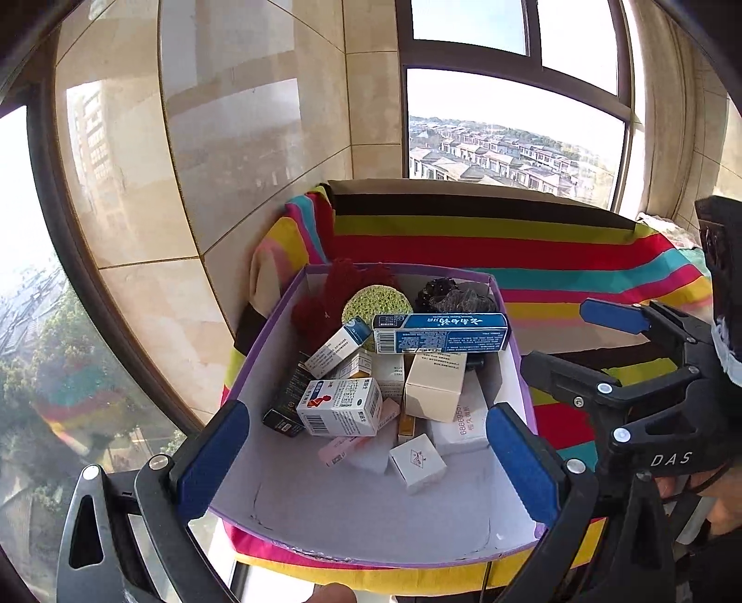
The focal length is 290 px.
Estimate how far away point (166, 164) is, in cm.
15.0
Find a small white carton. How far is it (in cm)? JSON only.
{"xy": [418, 462], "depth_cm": 21.8}
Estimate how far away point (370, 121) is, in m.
0.678
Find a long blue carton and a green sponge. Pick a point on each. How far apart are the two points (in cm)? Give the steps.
Long blue carton: at (441, 333), depth ~ 24.3 cm
Green sponge: at (371, 304), depth ~ 27.2 cm
Difference across the image ~ 6.6 cm
Depth difference = 27.2 - 24.3 = 2.9 cm
Distance = sqrt(difference across the image**2 + depth difference**2) = sqrt(6.6**2 + 2.9**2) = 7.2 cm
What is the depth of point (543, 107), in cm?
76.2
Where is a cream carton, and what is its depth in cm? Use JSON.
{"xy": [434, 388], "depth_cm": 23.1}
